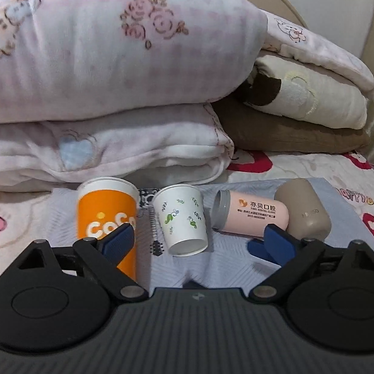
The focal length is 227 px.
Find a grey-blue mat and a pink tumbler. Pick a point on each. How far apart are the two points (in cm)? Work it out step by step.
Grey-blue mat: pixel (224, 268), depth ≈ 28.8 cm
Pink tumbler: pixel (252, 214), depth ≈ 30.4 cm
Difference in the image plane ≈ 8.3 cm
Depth difference = 30.4 − 28.8 = 1.6 cm
Total distance = √(difference in the image plane² + depth difference²) = √(8.3² + 1.6²) = 8.5 cm
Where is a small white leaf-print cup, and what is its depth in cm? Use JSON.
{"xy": [183, 220], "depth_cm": 27.1}
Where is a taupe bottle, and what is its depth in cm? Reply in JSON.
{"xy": [306, 214], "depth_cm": 30.8}
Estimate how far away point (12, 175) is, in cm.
25.8
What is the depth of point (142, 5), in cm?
21.0
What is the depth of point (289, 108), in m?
0.486
